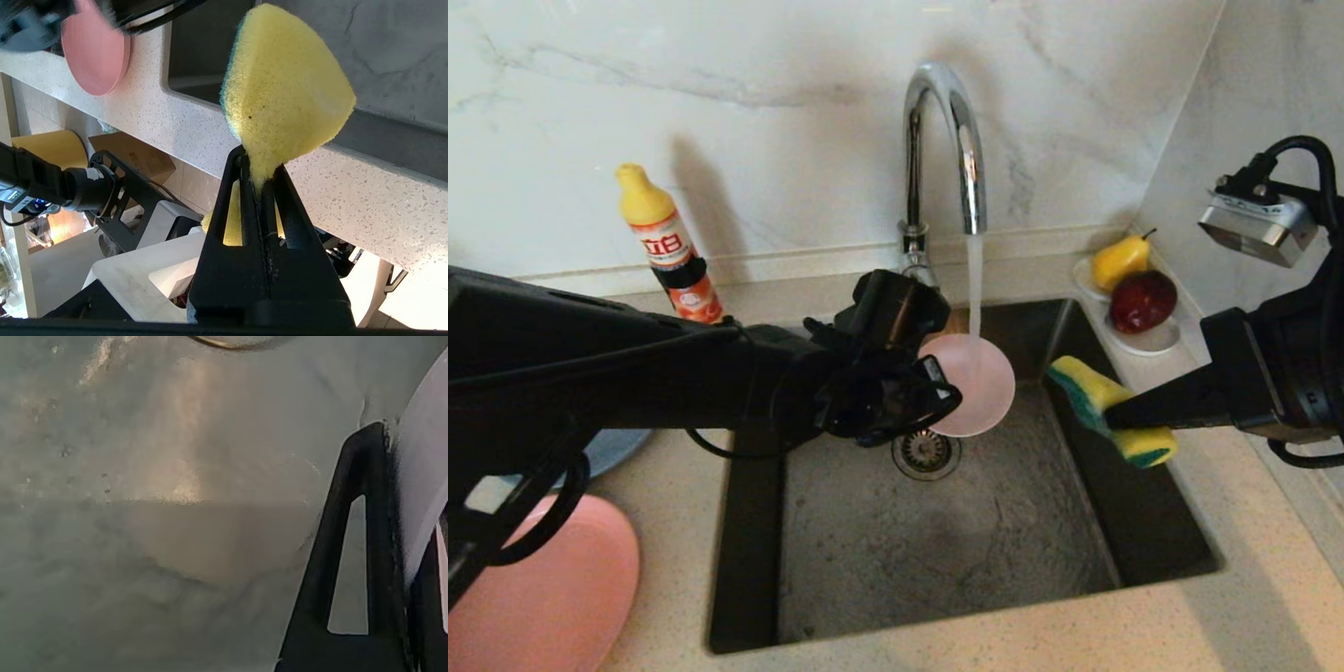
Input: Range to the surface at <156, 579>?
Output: It's 386 millimeters away.
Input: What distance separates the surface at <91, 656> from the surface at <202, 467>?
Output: About 128 millimeters, straight-line.
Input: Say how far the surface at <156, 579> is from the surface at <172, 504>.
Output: roughly 47 millimeters
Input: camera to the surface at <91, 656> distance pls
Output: Roughly 387 millimeters.
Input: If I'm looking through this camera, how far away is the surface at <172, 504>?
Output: The camera is 375 millimeters from the surface at <172, 504>.
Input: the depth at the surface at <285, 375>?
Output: The camera is 371 millimeters from the surface at <285, 375>.
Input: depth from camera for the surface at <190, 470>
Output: Roughly 372 millimeters from the viewpoint.
